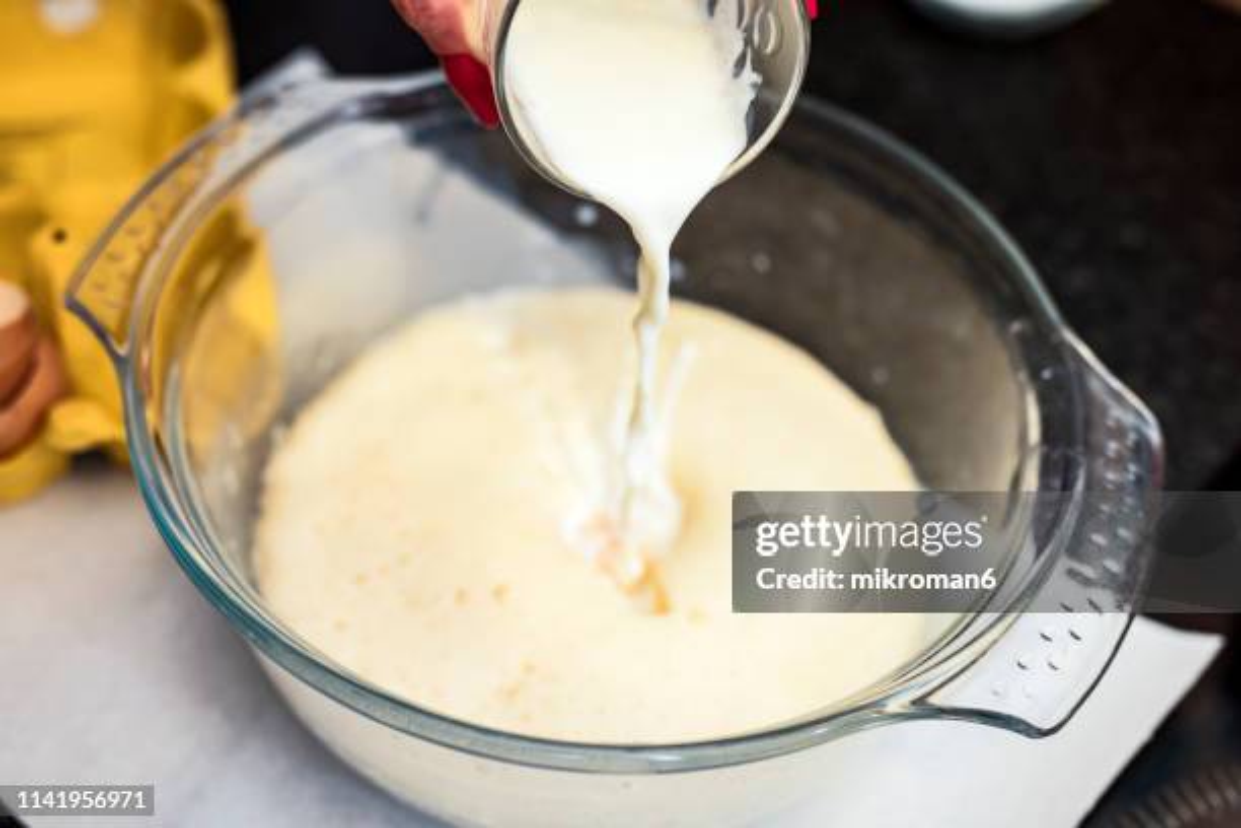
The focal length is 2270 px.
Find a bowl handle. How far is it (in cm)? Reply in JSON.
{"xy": [1073, 583], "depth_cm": 52.4}
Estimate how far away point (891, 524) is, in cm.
60.8
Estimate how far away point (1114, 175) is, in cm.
73.3
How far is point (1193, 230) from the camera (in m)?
0.72
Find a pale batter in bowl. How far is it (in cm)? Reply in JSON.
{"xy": [512, 496], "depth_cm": 60.2}
